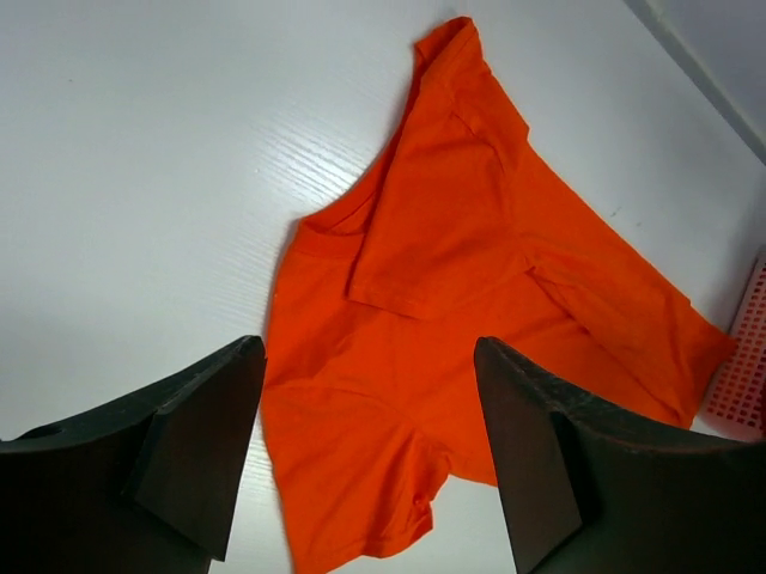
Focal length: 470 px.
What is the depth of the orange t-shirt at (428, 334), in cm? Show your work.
Actual span ≈ 39.3 cm
Opposite edges: (273, 460), (587, 206)
Apparent span = sqrt((587 - 273)^2 + (460 - 206)^2) = 404 px
Distance from the camera = focal length * actual span / apparent span = 470 * 39.3 / 404 = 45.7 cm
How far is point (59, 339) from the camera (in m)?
0.305
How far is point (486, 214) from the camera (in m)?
0.431
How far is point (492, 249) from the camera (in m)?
0.440
